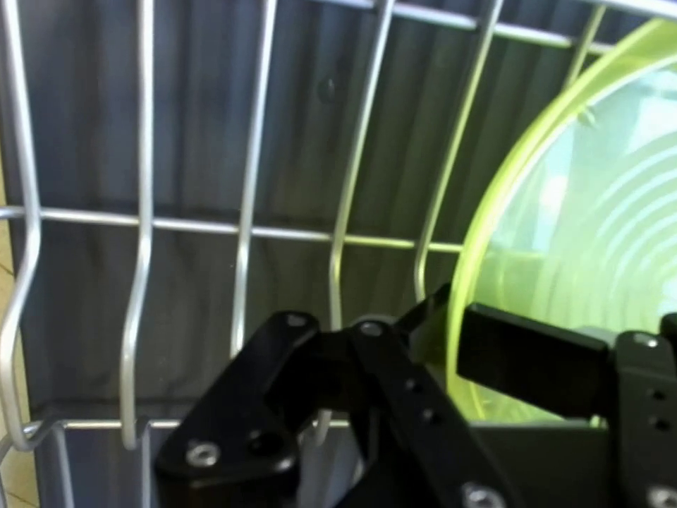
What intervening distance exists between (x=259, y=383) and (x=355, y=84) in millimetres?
105

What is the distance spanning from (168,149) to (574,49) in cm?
13.9

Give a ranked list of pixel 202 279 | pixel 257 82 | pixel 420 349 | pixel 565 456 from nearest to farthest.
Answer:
pixel 565 456 < pixel 420 349 < pixel 257 82 < pixel 202 279

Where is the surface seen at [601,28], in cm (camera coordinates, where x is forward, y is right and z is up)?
(17.4, 8.9, 7.7)

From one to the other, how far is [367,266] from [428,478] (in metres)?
0.13

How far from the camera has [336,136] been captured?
17.5 centimetres

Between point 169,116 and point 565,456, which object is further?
point 169,116

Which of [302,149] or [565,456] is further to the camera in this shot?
[302,149]

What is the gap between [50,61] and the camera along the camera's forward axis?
0.15 meters

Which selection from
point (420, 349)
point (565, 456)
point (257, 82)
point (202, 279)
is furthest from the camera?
point (202, 279)

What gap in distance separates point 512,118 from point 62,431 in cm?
21.0

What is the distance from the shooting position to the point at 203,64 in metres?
0.16

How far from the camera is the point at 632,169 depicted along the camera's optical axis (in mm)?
173

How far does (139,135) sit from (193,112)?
1.8 cm

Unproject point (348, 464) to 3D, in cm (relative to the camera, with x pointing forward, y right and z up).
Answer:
(24.7, 0.5, -10.1)

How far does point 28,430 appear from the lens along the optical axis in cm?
19.4

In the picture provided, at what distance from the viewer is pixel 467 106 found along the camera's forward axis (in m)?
0.17

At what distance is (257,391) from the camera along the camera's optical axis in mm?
103

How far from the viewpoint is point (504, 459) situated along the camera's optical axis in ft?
0.28

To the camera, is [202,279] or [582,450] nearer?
[582,450]

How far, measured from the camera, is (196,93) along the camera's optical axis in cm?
16.3

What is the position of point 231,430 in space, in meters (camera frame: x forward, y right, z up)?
(0.093, -0.019, -0.032)

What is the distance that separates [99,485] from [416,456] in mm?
207
